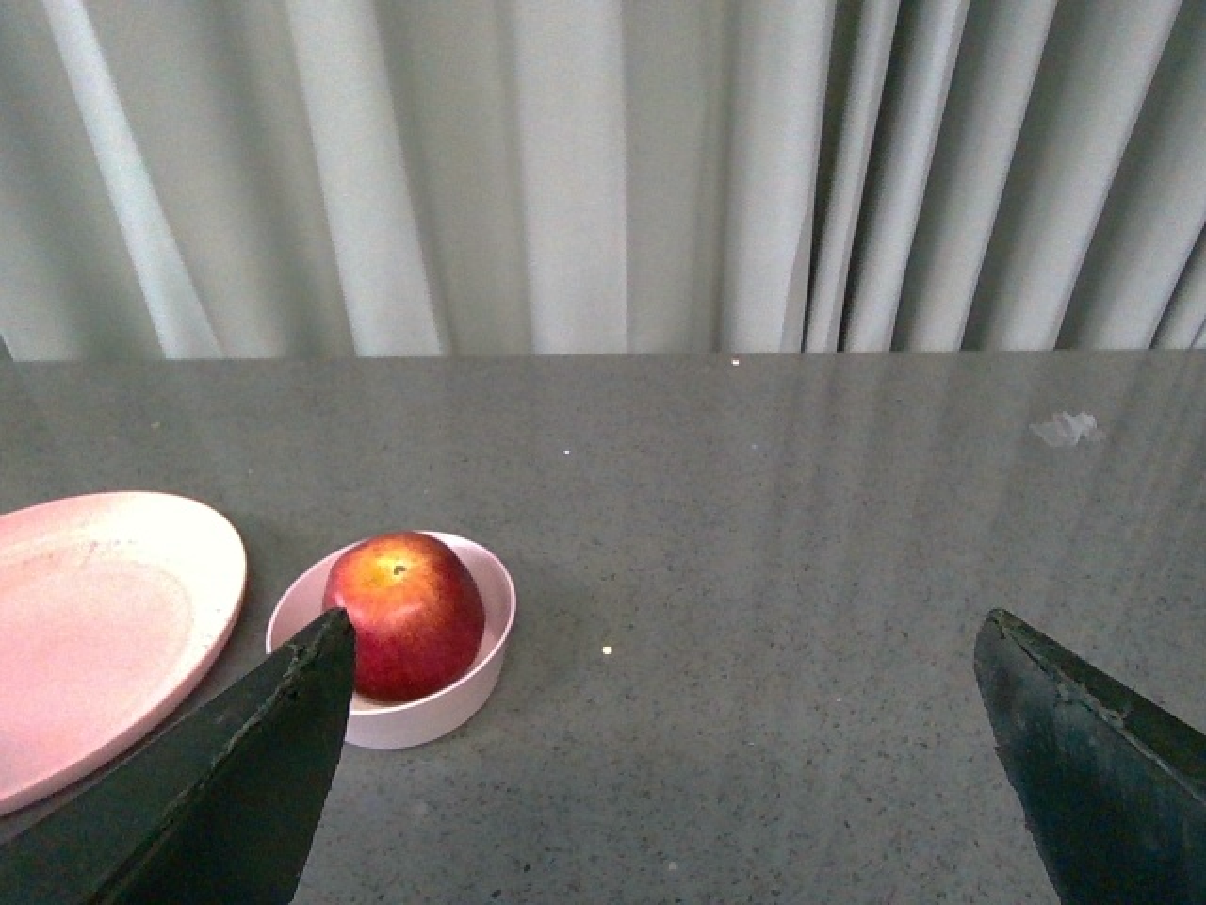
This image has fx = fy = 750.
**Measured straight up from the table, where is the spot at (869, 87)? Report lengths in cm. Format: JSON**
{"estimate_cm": 24.4}

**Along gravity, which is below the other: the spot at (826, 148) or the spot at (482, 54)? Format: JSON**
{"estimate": "spot at (826, 148)"}

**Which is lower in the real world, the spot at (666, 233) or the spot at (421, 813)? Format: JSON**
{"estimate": "spot at (421, 813)"}

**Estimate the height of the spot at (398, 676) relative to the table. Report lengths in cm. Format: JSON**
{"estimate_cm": 3.5}

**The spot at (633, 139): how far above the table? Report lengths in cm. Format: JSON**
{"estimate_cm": 20.3}

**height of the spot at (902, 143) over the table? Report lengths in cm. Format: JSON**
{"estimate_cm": 20.3}

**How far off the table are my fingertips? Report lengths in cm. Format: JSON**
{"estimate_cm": 22.8}

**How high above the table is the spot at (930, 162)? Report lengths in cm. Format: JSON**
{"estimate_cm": 18.8}

